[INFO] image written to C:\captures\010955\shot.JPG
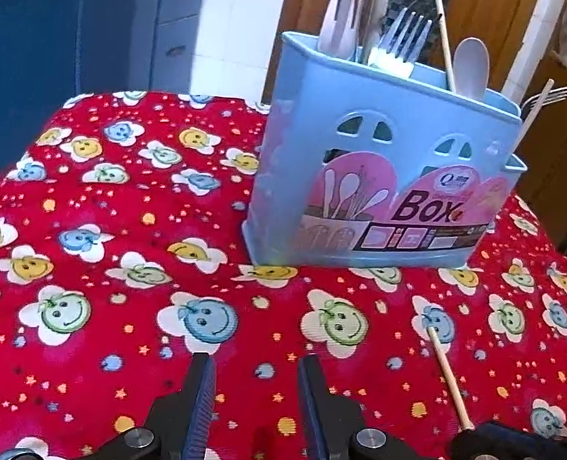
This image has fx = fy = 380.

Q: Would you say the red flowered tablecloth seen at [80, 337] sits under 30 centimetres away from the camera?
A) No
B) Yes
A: B
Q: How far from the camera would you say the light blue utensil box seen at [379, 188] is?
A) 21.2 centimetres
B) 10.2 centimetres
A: A
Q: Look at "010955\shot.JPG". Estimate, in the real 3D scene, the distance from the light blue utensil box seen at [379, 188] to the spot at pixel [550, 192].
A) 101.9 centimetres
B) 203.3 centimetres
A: A
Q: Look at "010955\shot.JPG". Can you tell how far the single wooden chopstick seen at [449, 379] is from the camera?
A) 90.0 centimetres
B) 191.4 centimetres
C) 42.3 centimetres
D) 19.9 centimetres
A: D
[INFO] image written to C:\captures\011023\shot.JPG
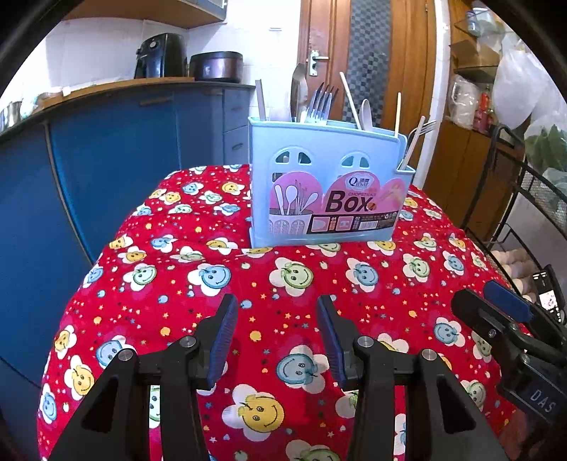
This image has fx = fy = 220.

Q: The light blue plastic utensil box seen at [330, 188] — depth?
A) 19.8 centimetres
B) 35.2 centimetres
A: A
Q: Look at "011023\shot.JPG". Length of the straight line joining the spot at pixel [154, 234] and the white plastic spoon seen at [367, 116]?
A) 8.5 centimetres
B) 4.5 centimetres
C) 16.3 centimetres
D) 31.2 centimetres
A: D
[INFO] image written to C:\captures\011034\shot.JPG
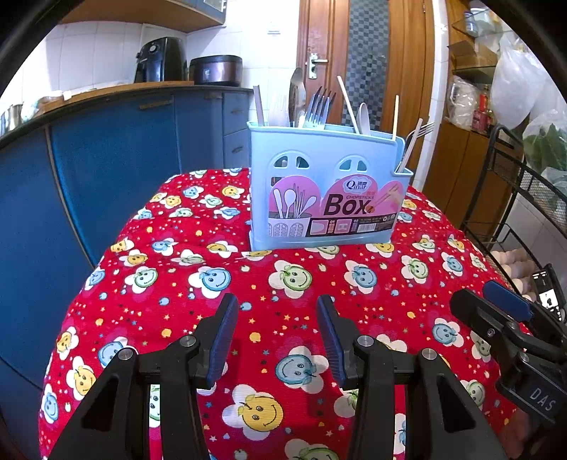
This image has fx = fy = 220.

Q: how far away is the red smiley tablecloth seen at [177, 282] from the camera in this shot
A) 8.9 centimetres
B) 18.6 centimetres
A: B
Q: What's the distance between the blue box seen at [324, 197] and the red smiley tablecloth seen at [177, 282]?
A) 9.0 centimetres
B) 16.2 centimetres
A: B
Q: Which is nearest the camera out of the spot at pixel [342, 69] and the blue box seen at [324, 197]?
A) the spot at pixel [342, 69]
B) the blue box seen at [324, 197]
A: B
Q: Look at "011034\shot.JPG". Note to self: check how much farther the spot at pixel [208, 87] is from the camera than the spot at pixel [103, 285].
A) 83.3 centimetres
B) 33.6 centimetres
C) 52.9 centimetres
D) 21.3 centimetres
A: C
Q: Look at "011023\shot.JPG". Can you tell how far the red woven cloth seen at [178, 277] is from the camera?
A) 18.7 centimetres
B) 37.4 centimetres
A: A
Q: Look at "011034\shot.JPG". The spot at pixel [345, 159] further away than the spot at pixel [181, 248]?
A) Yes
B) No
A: B
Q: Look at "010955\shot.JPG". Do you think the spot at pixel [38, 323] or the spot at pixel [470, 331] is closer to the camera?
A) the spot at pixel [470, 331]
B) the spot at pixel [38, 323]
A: B
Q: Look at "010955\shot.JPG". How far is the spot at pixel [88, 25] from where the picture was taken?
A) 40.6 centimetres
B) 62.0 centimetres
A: B
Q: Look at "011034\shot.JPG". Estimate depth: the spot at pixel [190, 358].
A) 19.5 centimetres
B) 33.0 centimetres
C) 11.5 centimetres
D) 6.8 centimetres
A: D
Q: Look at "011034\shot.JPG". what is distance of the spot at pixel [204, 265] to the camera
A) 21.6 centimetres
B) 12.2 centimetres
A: A
